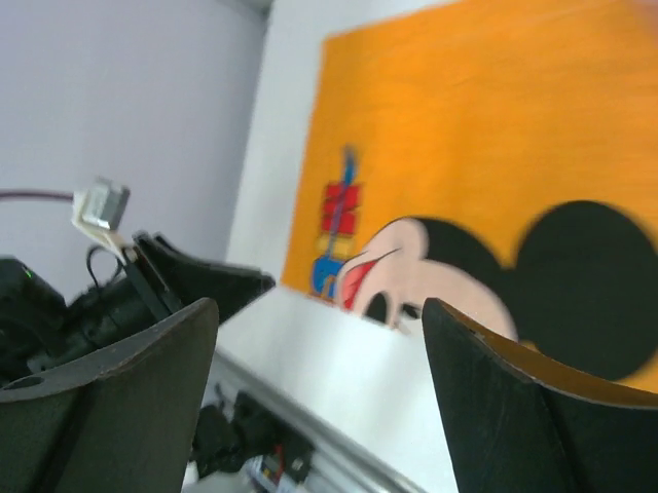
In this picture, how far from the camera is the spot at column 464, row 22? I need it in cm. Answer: 47.8cm
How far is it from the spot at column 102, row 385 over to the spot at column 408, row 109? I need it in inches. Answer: 20.4in
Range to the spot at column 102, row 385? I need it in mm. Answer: 72mm
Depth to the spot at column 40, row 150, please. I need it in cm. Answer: 62.9cm
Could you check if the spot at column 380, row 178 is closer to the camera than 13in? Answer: no
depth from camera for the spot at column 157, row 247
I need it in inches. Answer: 13.2in
